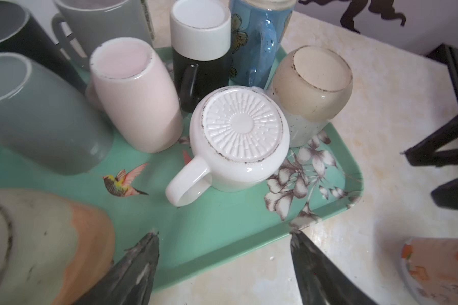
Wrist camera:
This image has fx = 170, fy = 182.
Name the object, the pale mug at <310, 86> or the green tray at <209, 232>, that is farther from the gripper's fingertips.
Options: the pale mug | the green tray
the pale mug

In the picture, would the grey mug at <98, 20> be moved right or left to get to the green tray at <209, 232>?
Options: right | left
right

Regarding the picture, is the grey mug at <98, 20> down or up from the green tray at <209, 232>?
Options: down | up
up

